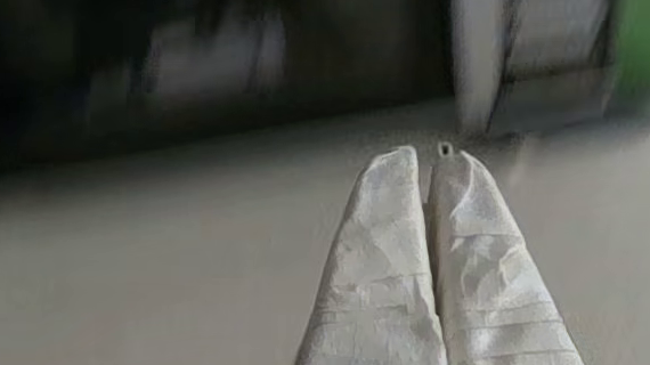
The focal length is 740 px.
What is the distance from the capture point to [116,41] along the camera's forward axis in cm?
50.3

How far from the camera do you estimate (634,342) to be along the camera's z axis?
42.1cm

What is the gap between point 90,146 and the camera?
536 millimetres

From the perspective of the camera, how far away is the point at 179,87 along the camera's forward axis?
52.5 cm

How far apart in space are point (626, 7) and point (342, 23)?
1.174 ft

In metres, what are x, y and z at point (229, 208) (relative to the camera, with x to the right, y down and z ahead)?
(-0.075, 0.021, 0.574)

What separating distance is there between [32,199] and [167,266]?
159 millimetres

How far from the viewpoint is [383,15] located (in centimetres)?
52.0

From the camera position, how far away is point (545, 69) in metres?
0.558

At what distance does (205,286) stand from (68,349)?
0.313ft

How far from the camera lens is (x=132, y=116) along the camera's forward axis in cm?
53.0

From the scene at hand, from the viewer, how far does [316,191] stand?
1.907ft

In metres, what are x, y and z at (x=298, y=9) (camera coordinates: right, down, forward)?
(-0.019, -0.117, 0.511)

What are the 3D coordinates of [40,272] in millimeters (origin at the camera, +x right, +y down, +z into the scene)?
(-206, 65, 535)

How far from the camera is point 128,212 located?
1.920ft

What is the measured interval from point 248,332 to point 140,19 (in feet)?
0.717

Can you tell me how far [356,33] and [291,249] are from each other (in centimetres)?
15.9
